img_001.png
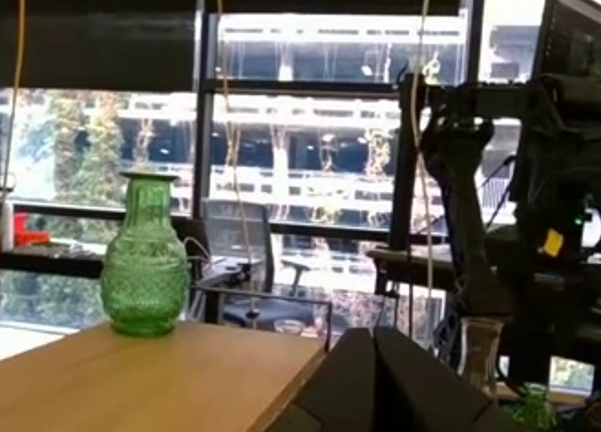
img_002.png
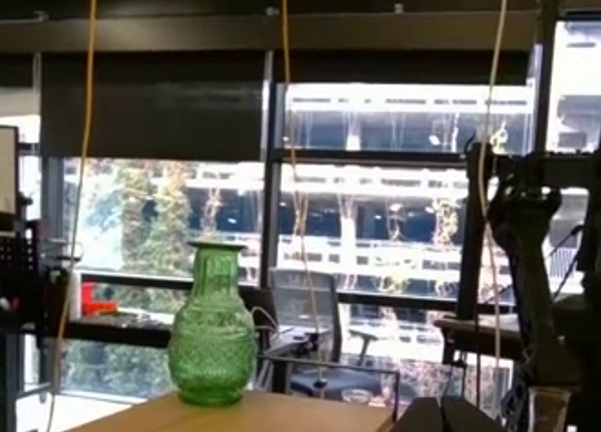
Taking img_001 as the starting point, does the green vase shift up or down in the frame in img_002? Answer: Down
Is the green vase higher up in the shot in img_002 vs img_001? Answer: No
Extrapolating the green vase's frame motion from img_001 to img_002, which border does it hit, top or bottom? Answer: Bottom
